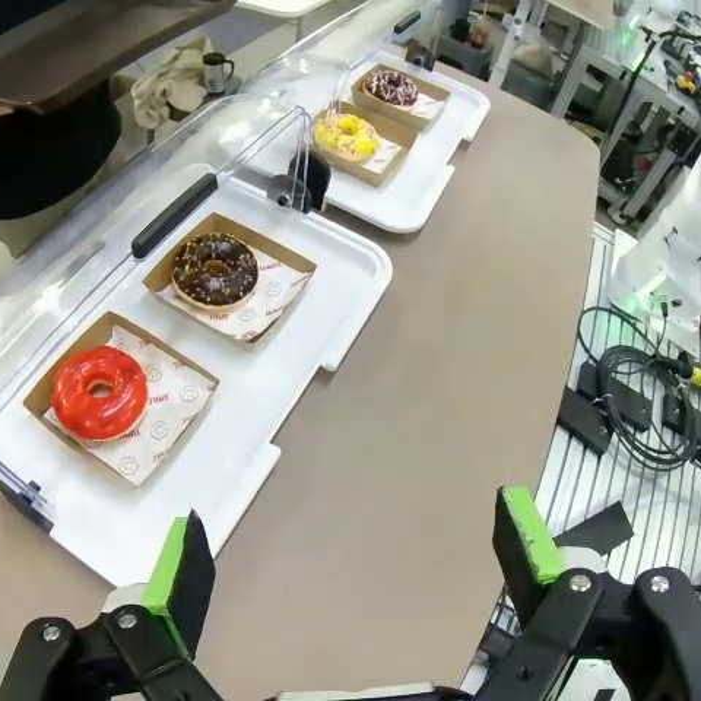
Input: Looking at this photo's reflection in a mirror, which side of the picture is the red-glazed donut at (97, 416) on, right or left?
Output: right
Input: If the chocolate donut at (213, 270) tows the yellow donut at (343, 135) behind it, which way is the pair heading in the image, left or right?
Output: left
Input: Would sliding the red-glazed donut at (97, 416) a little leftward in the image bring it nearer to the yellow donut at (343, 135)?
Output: no
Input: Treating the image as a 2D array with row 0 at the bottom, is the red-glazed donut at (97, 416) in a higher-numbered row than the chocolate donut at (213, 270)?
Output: no
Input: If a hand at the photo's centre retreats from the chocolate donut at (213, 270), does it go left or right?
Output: right
